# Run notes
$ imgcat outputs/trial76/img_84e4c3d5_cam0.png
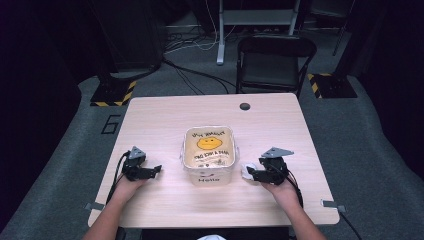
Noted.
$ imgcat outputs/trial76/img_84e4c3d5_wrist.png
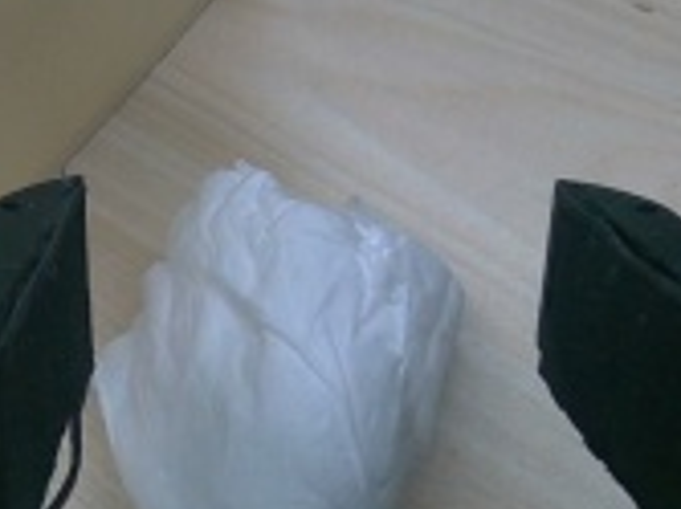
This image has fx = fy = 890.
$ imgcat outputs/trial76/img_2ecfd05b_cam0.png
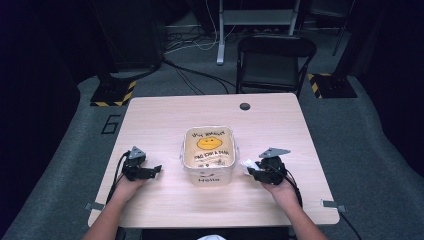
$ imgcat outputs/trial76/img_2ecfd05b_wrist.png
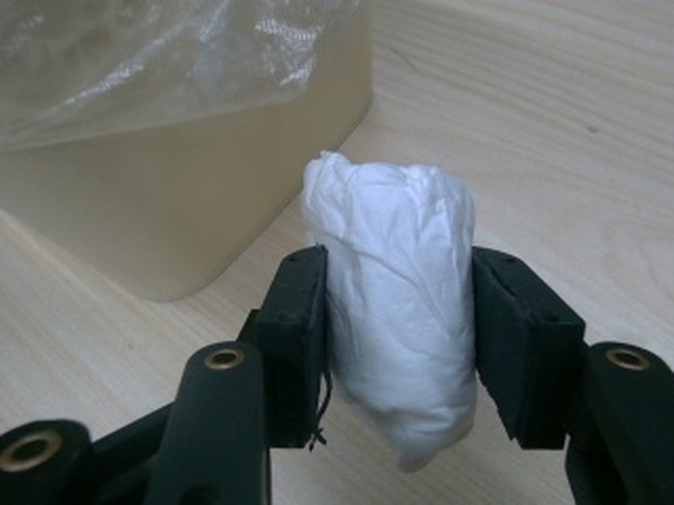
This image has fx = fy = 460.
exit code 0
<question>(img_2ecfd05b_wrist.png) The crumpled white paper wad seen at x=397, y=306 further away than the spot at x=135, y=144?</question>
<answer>No</answer>
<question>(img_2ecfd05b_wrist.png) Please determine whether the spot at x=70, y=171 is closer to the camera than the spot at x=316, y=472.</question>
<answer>Yes</answer>
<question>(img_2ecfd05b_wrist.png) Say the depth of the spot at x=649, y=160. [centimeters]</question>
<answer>17.2 cm.</answer>
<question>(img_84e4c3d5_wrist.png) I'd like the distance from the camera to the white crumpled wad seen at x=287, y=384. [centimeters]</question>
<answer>Around 12.2 cm.</answer>
